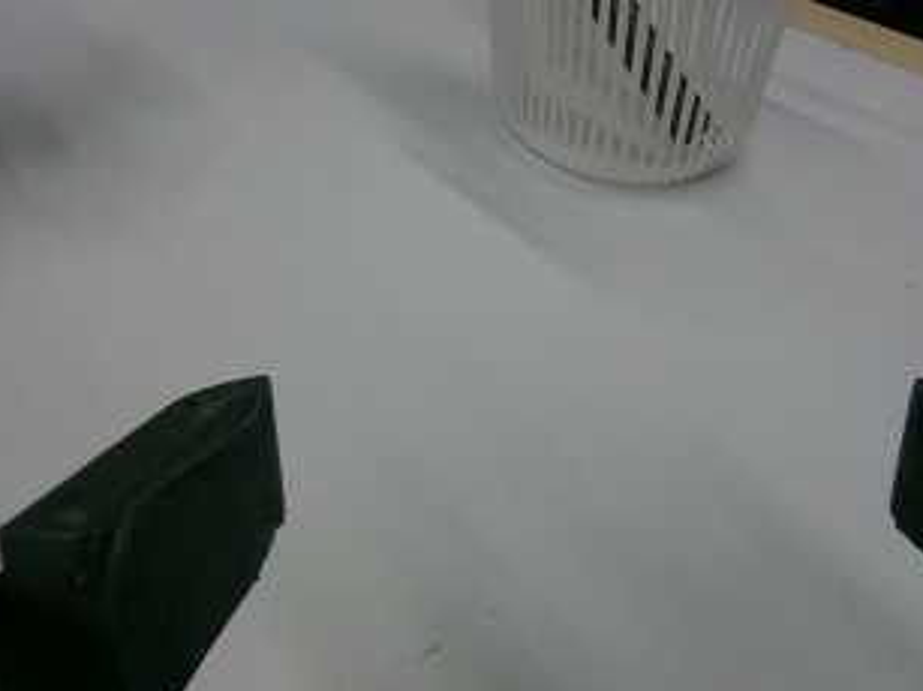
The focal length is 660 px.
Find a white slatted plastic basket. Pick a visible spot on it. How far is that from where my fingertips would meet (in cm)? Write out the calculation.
Where the fingertips would meet: pixel (582, 397), depth ≈ 11.2 cm
White slatted plastic basket: pixel (632, 76), depth ≈ 24.8 cm
Forward = object depth − fingertip depth = 24.8 − 11.2 = 13.6 cm
Right of the fingertips ≈ 3.0 cm
Down from the fingertips ≈ -11.4 cm
Distance = √(forward² + right² + down²) = √(13.6² + 3.0² + (-11.4)²) = 18.0 cm
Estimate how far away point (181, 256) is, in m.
0.261
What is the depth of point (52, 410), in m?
0.210
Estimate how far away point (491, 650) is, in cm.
16.1
